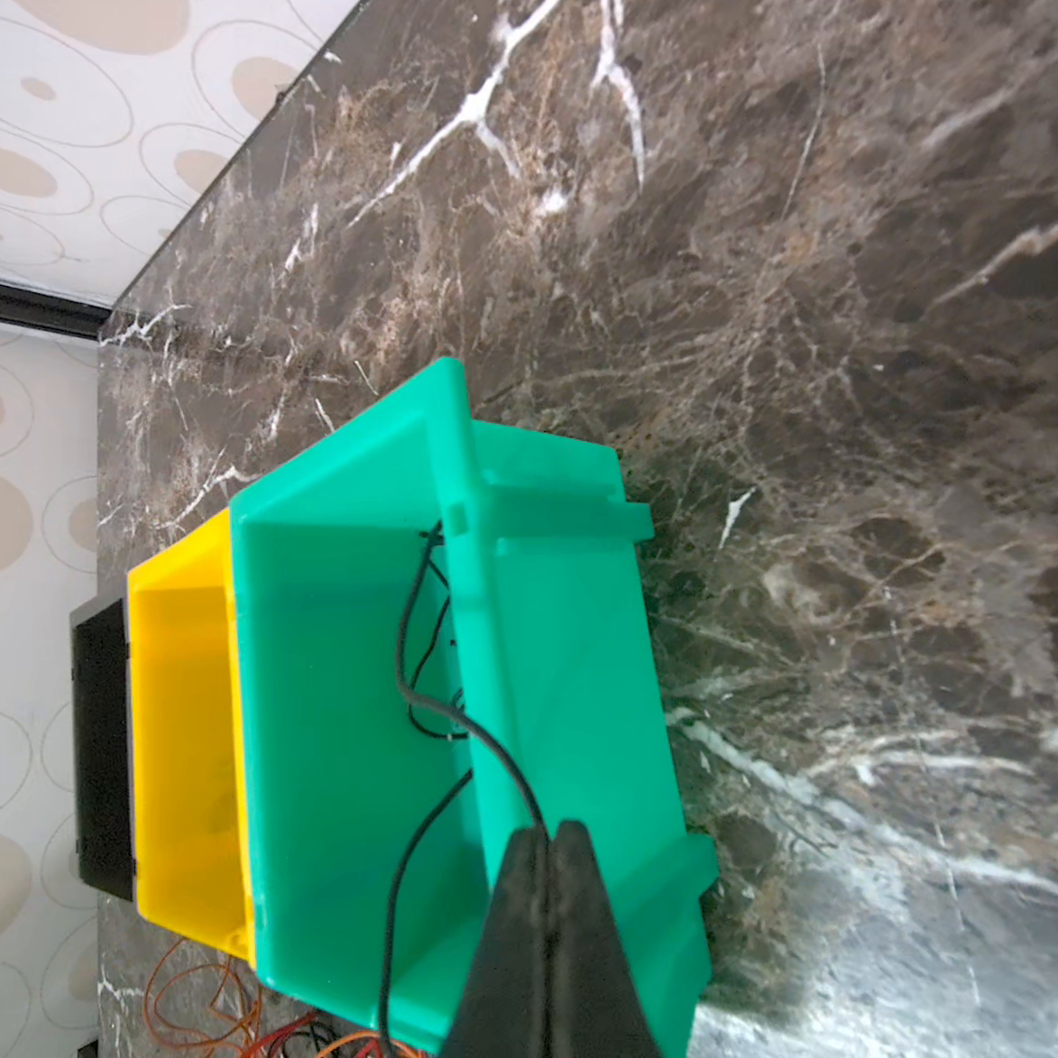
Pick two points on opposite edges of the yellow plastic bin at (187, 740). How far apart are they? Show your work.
Actual size ~ 16.3 cm
Edges: (173, 546), (197, 940)
Apparent size = sqrt((197 - 173)**2 + (940 - 546)**2) = 395 px
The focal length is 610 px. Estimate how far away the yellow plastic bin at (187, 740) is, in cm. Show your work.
Depth = focal length * actual size / apparent size = 610 * 16.3 / 395 = 25.2 cm
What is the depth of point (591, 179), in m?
0.21
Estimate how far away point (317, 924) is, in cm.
18.6
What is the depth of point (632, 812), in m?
0.15
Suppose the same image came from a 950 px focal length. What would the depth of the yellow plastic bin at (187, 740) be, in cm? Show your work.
Depth = focal length * actual size / apparent size = 950 * 16.3 / 395 = 39.2 cm
